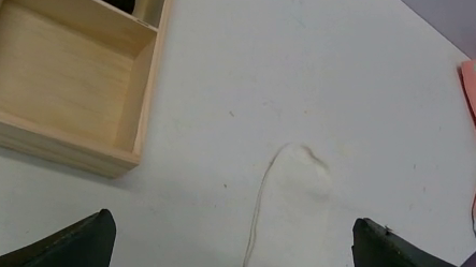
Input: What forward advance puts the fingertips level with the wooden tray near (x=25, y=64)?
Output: 6.9 in
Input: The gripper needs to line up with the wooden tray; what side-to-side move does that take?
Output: 6.4 in left
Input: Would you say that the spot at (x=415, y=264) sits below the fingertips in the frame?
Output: yes
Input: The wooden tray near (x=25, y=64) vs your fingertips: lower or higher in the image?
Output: higher
